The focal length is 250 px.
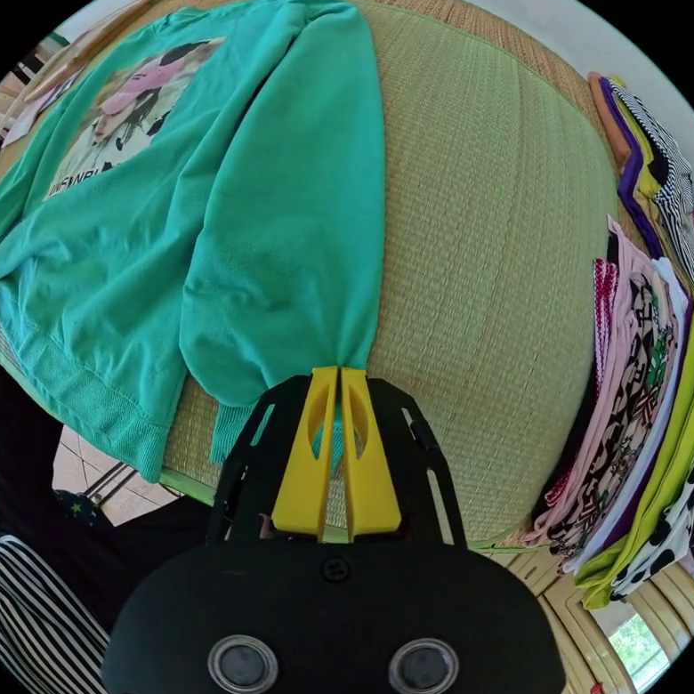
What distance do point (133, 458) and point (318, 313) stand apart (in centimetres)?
22.8

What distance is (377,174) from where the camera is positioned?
7.59 inches

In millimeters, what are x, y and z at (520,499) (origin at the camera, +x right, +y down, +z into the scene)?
(233, 191, 241)

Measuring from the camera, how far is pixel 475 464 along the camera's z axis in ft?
0.76

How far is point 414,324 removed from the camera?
215mm

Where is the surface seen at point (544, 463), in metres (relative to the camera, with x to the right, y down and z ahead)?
(0.259, 0.139, 0.239)

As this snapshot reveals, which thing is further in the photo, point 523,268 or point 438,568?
point 523,268

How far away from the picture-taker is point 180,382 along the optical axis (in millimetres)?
188

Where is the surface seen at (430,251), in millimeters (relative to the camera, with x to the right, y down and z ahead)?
(75, -87, 211)

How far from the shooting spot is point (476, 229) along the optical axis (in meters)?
0.21

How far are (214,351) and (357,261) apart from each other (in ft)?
0.43

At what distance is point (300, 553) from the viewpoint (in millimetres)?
42

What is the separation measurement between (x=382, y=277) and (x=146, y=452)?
271 mm

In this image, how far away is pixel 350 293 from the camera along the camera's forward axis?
0.20 metres

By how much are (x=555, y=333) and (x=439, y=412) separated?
0.17 metres

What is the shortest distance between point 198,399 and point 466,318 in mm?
256

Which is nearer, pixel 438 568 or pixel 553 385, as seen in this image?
pixel 438 568

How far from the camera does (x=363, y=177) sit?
19.3 cm

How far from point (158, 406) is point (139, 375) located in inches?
1.50

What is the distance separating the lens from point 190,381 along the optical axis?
7.72 inches

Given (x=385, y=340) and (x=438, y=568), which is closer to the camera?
(x=438, y=568)
